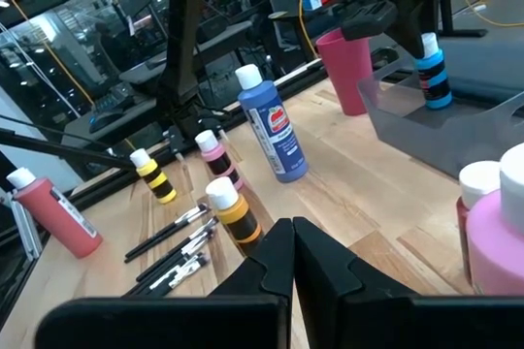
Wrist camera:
Input: Which way does the red bottle near column 39, row 197 travel if it's shoved outward, away from the photo's middle, right or left?
Output: Left.
Input: Which thirds line would the red cup near column 344, row 54 have to cross the centre of the frame to reach: left or right?
Output: Left.
Input: Shove the blue bottle near column 258, row 97 toward the red cup near column 344, row 54: does it go left or right in this picture?
Output: Right.
Input: If I want a cropped picture showing the blue bottle near column 258, row 97 without the red bottle near column 39, row 197, should I cut from the left or right side?
Output: Left.
